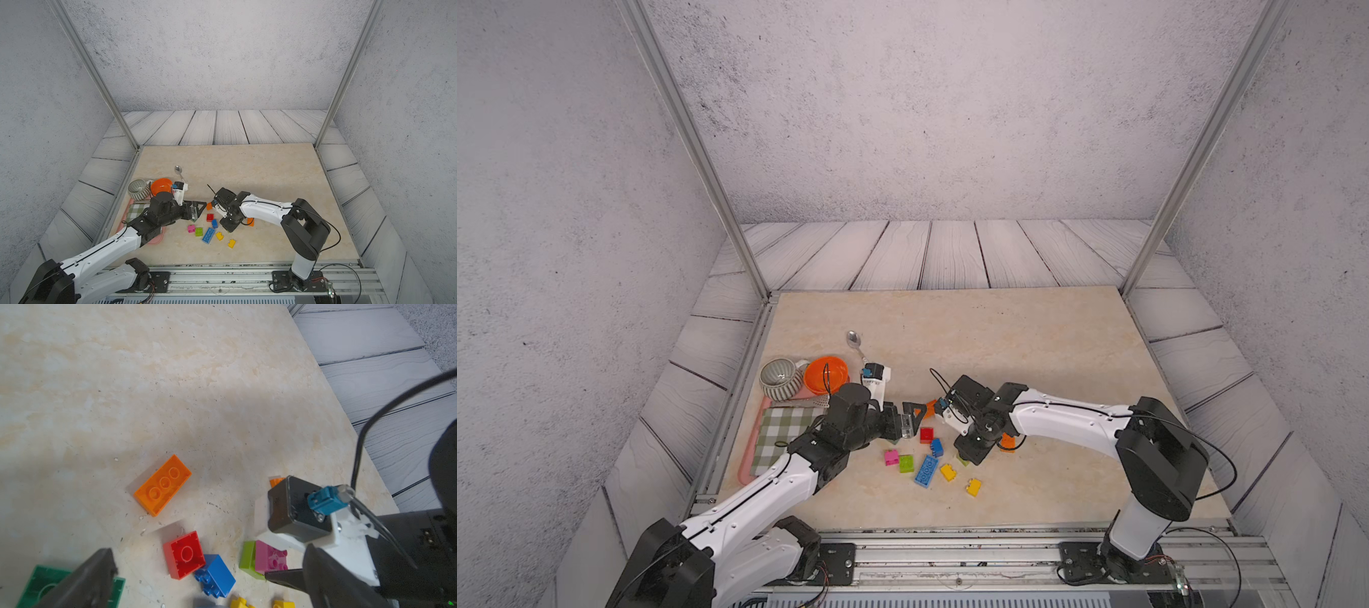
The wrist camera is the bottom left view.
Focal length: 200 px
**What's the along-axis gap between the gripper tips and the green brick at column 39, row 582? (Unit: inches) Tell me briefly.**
1 in from the fingertips.

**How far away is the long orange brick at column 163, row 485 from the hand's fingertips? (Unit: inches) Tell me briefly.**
The gap is 5 in.

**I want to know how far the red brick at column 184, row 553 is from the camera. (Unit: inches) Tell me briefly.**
The camera is 8 in from the red brick at column 184, row 553.

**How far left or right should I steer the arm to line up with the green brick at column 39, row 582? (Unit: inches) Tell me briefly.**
Just about 5 in to the left.

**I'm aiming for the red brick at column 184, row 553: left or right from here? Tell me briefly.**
Left.

